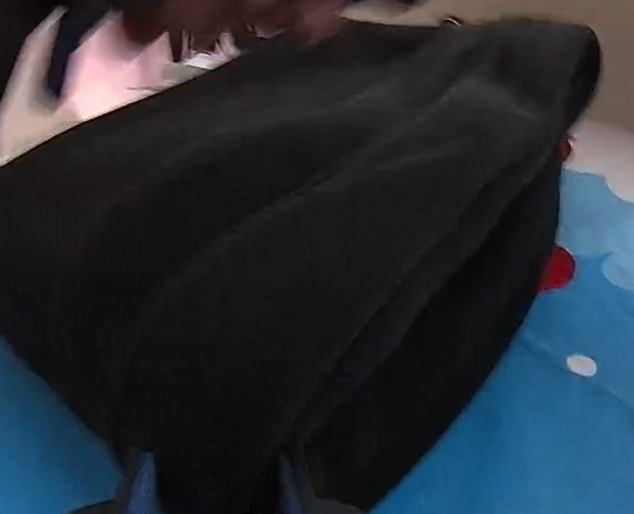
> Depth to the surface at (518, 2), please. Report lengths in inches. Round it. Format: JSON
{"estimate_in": 15}
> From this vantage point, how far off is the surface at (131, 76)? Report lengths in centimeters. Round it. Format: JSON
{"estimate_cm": 94}
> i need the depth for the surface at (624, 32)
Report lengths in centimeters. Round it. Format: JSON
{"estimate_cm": 33}
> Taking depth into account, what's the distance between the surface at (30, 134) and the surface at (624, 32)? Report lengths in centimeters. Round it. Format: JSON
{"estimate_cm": 89}
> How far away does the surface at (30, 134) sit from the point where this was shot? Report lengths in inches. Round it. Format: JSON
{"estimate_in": 33}
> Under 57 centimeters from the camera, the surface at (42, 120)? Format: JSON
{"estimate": false}
